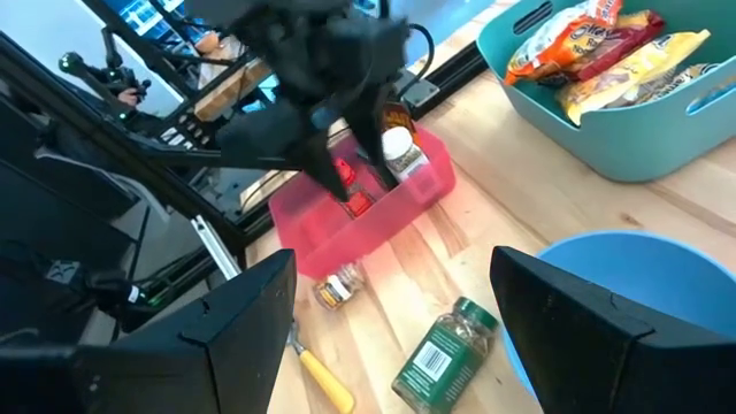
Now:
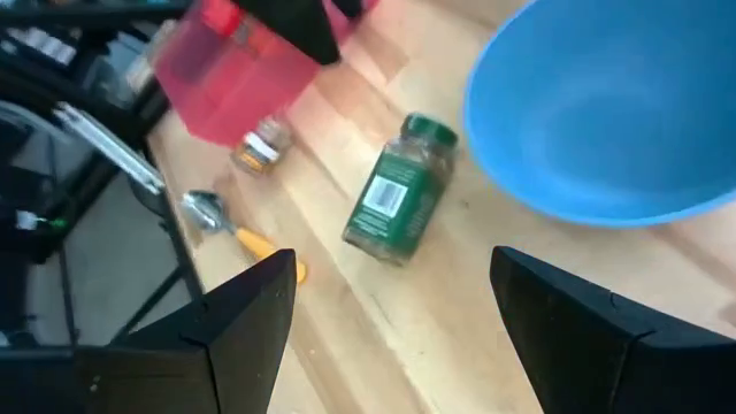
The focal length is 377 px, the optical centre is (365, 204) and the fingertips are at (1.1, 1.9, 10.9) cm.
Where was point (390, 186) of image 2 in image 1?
[437, 353]
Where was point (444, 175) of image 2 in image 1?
[484, 352]
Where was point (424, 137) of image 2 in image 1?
[471, 318]
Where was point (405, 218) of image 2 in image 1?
[446, 383]
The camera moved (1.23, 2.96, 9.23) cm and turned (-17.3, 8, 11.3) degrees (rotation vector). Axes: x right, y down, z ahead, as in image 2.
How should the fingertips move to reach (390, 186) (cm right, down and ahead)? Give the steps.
In image 1: (437, 353)
Lens distortion: small
Without the rotation = (437, 353) rotated by (17.3, -8, -11.3) degrees = (395, 221)
Shift in y = 221 - 186 = 35 px
Pixels from centre = 221 - 204 = 17 px
Depth = (focal length · move down - pixels from centre · move ahead) / shift = (377 · 2.96 - 17 · 9.23) / 35 = (1115.92 - 156.91) / 35 = 959.01 / 35 = 27.4 cm
Right of the camera = (x - centre x) · depth / focal length = (390 - 365) · 27.4 / 377 = 1.8 cm
Down from the camera = (y - centre y) · depth / focal length = (186 - 204) · 27.4 / 377 = -1.3 cm
From the fingertips = (right, down, depth) - fingertips = (1.8, -1.3, 27.4) - (1.1, 1.9, 10.9) = (0.7, -3.2, 16.5) cm
Is that point where the fingertips would close? no
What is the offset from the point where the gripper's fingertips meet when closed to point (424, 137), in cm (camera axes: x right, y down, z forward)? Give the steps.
In image 1: (471, 318)
Lens distortion: small
Without the rotation = (471, 318) rotated by (17.3, -8, -11.3) degrees = (421, 184)
Shift in y = 184 - 137 = 47 px
Pixels from centre = 184 - 204 = -20 px
Depth = (focal length · move down - pixels from centre · move ahead) / shift = (377 · 2.96 - (-20) · 9.23) / 47 = (1115.92 - (-184.6)) / 47 = 1300.52 / 47 = 27.7 cm
Right of the camera = (x - centre x) · depth / focal length = (424 - 365) · 27.7 / 377 = 4.3 cm
Down from the camera = (y - centre y) · depth / focal length = (137 - 204) · 27.7 / 377 = -4.9 cm
From the fingertips = (right, down, depth) - fingertips = (4.3, -4.9, 27.7) - (1.1, 1.9, 10.9) = (3.2, -6.8, 16.8) cm
Is that point where the fingertips would close? no
